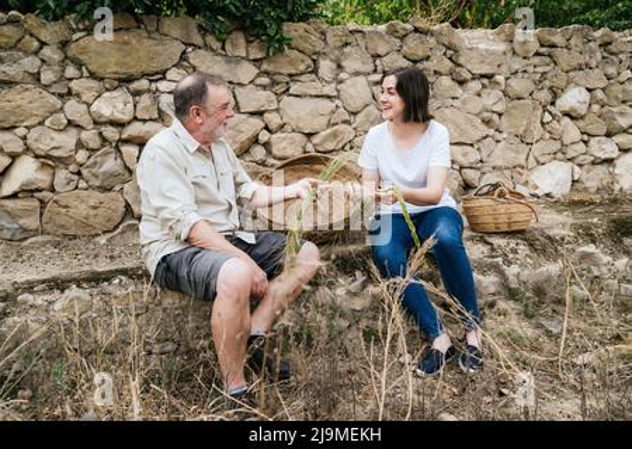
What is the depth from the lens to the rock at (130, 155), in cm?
380.5
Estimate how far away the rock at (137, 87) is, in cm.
377.0
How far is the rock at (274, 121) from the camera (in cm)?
413.3
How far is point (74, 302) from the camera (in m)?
3.125
